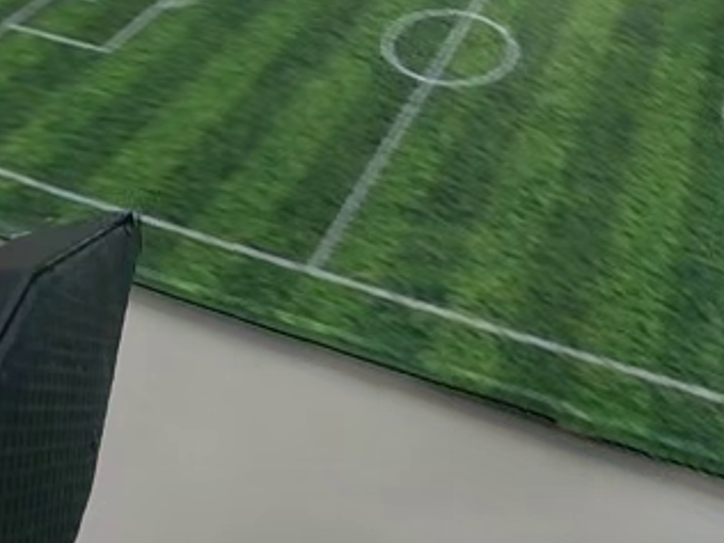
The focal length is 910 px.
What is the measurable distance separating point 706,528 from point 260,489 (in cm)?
6.5

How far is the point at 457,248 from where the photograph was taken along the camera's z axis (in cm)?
16.9

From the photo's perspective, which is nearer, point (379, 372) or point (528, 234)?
point (379, 372)

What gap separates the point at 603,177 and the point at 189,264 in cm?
8.6

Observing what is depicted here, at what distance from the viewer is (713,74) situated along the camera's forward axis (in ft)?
0.705

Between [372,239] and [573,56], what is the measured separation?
84mm

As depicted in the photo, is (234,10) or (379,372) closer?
(379,372)

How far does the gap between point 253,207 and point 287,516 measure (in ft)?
0.214

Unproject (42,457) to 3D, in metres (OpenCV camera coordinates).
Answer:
(-0.026, 0.015, 0.076)

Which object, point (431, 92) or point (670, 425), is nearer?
point (670, 425)

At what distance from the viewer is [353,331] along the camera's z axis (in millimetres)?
154

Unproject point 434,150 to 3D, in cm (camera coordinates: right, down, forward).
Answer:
(1.5, -2.6, 19.0)

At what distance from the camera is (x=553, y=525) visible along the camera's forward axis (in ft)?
0.435

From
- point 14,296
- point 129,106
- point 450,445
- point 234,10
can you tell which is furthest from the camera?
point 234,10

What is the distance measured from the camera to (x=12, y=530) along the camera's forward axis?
0.232ft

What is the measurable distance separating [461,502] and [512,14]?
143mm

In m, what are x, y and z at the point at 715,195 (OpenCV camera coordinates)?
(0.072, -0.016, 0.182)

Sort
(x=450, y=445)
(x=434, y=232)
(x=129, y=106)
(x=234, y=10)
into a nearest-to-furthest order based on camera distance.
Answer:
(x=450, y=445) → (x=434, y=232) → (x=129, y=106) → (x=234, y=10)

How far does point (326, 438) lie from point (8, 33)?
0.461 feet

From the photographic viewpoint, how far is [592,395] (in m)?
0.146

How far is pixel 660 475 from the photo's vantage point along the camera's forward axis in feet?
0.453

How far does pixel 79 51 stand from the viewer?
21.4 centimetres

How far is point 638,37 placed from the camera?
0.226 metres
